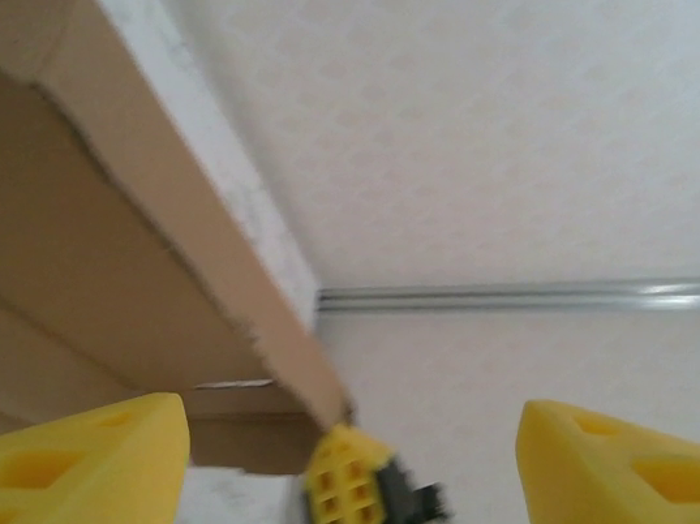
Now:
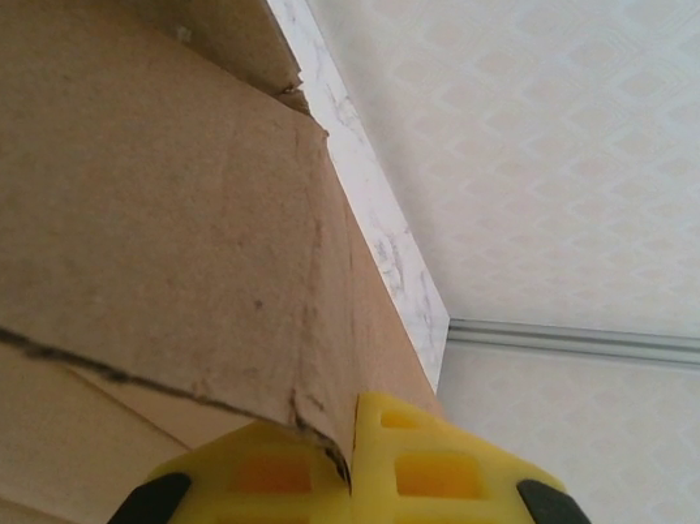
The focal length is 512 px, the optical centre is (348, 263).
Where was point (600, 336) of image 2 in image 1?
[455, 290]
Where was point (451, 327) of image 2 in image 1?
[323, 297]
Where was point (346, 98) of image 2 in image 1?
[182, 44]
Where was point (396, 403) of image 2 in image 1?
moved
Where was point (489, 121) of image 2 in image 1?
[319, 71]
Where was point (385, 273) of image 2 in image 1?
[239, 222]
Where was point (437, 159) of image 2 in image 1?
[281, 114]
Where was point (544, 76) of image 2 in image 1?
[357, 22]
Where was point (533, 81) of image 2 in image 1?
[349, 28]
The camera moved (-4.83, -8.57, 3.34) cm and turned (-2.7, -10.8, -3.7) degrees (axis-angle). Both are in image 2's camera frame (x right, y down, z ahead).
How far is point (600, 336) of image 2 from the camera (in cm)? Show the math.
Match in image 1: (455, 290)
Lens distortion: small
With the camera's turn undone = (455, 290) rotated by (2.7, 10.8, 3.7) degrees = (559, 277)
Disparity in y = 277 − 336 = -59 px
Pixels from centre = 277 − 263 = 14 px
Depth = (focal length × move down − pixels from centre × move ahead) / disparity = (512 × (-8.57) − 14 × 3.34) / (-59) = (-4387.84 − 46.76) / (-59) = -4434.6 / (-59) = 75.2 cm
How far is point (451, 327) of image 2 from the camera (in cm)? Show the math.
Match in image 1: (323, 297)
Lens distortion: small
With the camera's turn undone = (323, 297) rotated by (2.7, 10.8, 3.7) degrees = (419, 274)
Disparity in y = 274 − 327 = -53 px
Pixels from centre = 274 − 263 = 11 px
Depth = (focal length × move down − pixels from centre × move ahead) / disparity = (512 × (-8.57) − 11 × 3.34) / (-53) = (-4387.84 − 36.74) / (-53) = -4424.58 / (-53) = 83.5 cm
